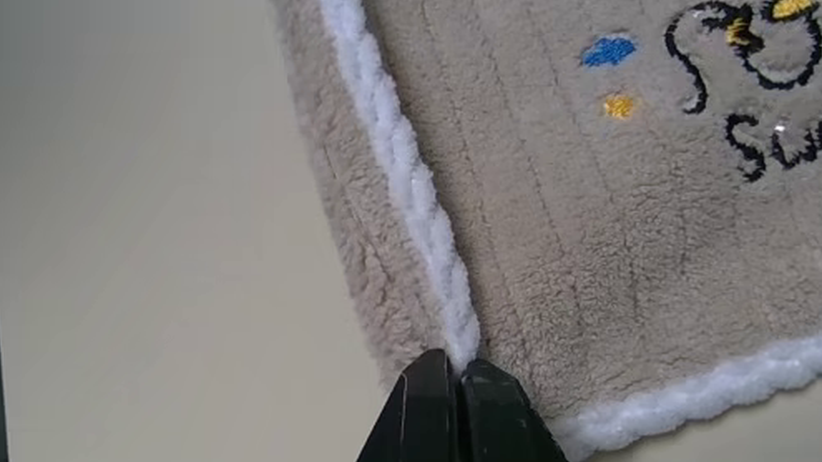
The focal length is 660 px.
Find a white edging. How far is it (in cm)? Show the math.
Pixel: (372, 92)
Edges: (374, 149), (414, 134)
Span in the image = sqrt((414 - 374)**2 + (149 - 134)**2) = 43 px
Real span ~ 1.0 cm
Depth = focal length * real span / span in the image = 660 * 1.0 / 43 = 15.3 cm
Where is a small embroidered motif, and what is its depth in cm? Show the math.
Pixel: (610, 50)
Edges: (587, 51), (635, 51)
Span in the image = 635 - 587 = 48 px
Real span ~ 1.1 cm
Depth = focal length * real span / span in the image = 660 * 1.1 / 48 = 15.1 cm
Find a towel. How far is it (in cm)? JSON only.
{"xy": [616, 155], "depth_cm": 14.3}
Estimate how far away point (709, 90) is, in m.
0.143
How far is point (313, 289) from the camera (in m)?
0.166
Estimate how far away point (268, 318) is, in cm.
16.7
